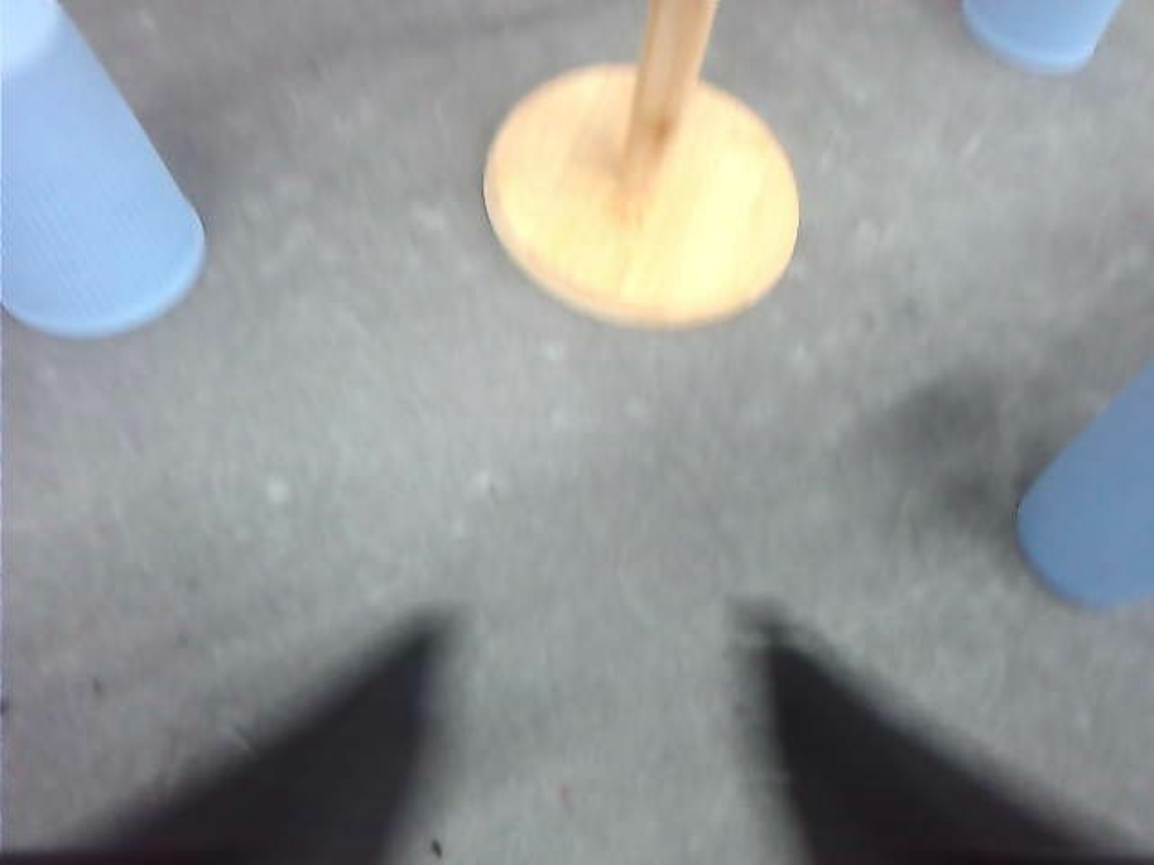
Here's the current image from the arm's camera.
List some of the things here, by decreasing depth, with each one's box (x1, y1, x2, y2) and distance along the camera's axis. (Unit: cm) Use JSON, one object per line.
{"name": "wooden paper towel holder", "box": [483, 0, 799, 328], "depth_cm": 38.2}
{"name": "blue cup", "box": [0, 0, 204, 337], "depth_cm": 30.7}
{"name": "blue cup", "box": [1019, 364, 1154, 607], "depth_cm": 30.0}

